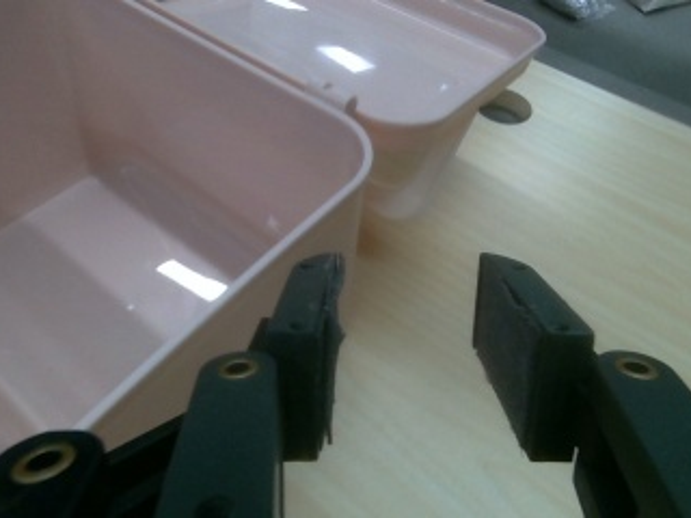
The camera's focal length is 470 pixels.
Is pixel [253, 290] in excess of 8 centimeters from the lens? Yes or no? yes
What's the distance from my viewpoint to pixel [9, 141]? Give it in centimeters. Somewhere near 26.3 centimeters.
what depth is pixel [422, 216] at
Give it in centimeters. Roughly 31.3 centimeters from the viewpoint.
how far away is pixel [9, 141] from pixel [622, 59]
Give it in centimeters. Close to 169.9 centimeters.
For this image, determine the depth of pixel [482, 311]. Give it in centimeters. It's roughly 9.3 centimeters from the lens.
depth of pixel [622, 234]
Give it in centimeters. Estimated at 30.7 centimeters.
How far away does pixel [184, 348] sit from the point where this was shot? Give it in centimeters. Approximately 11.4 centimeters.
